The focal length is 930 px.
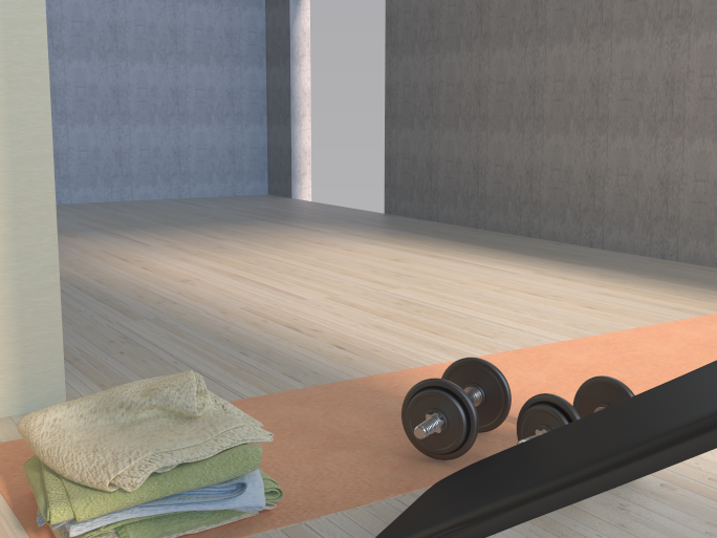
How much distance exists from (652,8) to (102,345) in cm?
322

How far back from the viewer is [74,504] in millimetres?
1487

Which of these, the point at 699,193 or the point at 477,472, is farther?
the point at 699,193

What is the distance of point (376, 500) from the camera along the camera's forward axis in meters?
1.76

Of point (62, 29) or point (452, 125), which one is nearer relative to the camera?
point (452, 125)

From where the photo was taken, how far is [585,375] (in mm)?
2588

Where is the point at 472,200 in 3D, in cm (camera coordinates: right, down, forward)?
(73, -44, 596)

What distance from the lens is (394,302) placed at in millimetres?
3614

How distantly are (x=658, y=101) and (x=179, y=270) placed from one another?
251 cm

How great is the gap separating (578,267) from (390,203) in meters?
2.51

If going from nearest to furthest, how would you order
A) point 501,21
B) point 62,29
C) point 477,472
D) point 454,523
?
point 454,523
point 477,472
point 501,21
point 62,29

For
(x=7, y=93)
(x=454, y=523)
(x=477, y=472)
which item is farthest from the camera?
(x=7, y=93)

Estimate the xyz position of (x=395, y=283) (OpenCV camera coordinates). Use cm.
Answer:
(16, 6, 402)

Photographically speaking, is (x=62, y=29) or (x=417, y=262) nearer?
(x=417, y=262)

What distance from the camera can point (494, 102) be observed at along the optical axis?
5692 millimetres

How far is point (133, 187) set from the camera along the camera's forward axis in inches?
305

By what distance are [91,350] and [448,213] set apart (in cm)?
364

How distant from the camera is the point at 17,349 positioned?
2260mm

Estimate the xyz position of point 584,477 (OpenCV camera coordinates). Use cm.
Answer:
(27, 25, 112)

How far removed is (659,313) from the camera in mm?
3419

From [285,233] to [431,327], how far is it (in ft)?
8.64

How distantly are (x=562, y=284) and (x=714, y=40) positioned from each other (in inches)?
56.6

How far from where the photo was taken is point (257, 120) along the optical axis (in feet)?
27.1
